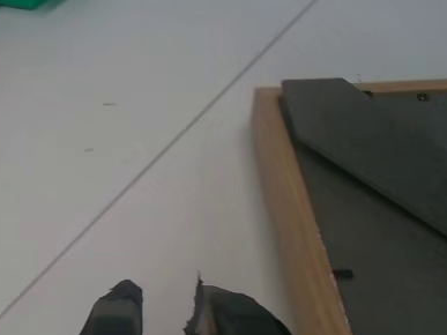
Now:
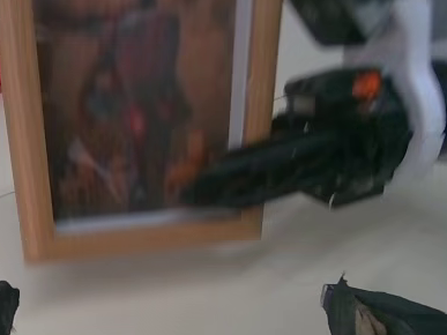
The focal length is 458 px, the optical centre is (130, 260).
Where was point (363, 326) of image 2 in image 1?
on the gripper
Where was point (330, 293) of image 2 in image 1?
on the gripper
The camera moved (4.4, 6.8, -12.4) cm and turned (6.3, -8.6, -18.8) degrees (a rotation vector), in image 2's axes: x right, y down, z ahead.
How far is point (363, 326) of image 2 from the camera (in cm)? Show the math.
Same point in image 1: it moves with the camera, so can't triangulate
Depth by eye ≈ 8.6 cm
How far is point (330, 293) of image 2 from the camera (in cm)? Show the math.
Same point in image 1: it moves with the camera, so can't triangulate
Depth by eye ≈ 10.2 cm
